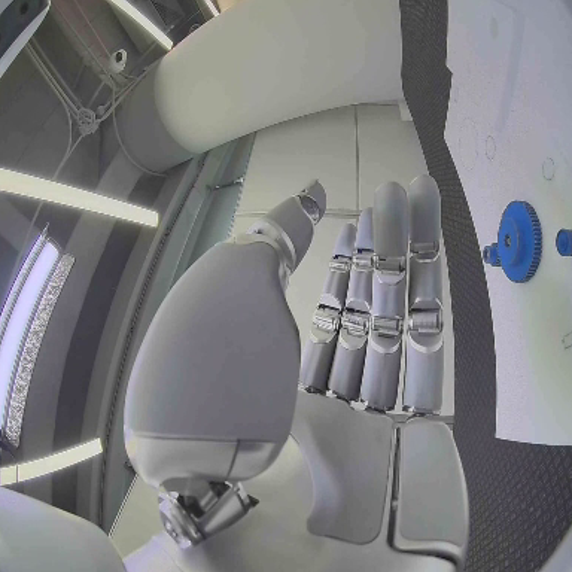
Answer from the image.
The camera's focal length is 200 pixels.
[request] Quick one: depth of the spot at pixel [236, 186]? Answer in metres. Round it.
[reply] Roughly 2.03 metres from the viewpoint.
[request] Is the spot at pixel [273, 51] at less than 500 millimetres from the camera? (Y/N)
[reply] N
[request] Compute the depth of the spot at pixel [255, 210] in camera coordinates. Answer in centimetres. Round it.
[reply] It's 145 centimetres away.
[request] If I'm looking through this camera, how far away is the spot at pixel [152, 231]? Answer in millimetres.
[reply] Close to 1577 millimetres.
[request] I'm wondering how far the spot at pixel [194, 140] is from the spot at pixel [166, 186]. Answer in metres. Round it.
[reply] My estimate is 0.71 metres.
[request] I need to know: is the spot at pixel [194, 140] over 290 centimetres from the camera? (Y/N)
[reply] N
